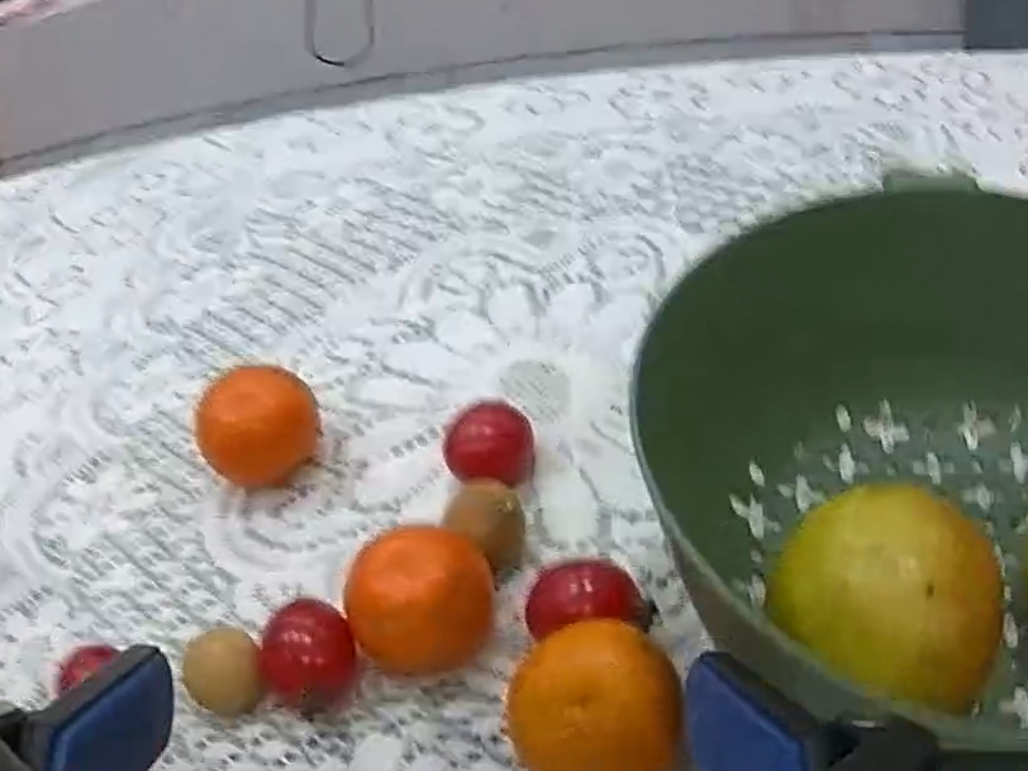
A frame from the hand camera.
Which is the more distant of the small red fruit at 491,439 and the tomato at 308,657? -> The small red fruit.
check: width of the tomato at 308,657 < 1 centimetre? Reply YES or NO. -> NO.
